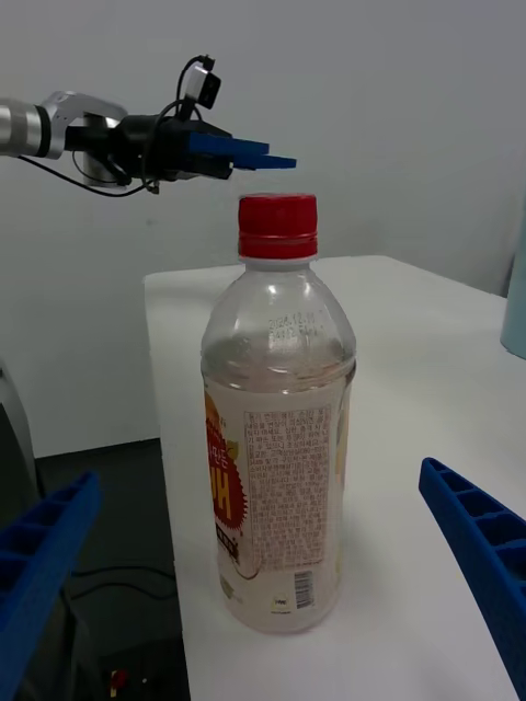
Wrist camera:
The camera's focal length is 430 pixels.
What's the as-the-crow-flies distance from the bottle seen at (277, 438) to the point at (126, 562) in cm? That's roughly 122.5 cm.
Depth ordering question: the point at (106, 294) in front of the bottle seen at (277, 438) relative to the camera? No
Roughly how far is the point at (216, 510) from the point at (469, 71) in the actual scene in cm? Straight line: 184.1 cm.
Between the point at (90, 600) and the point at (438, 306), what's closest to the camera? The point at (438, 306) is closer.
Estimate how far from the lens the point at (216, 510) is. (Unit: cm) About 21.0 cm from the camera.
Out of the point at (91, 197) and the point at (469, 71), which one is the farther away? The farther one is the point at (469, 71).
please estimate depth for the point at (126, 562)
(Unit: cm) Roughly 119.9 cm from the viewpoint.
